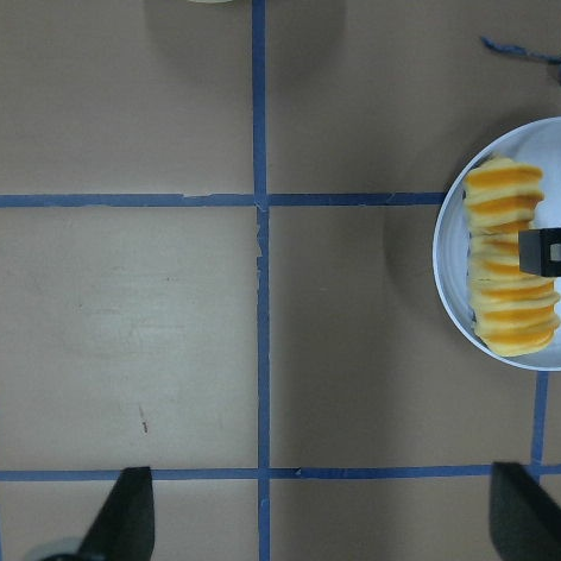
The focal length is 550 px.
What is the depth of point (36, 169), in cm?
44.0
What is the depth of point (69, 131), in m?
0.435
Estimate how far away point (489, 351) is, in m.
0.441
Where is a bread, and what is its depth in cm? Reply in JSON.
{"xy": [514, 302], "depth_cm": 41.6}
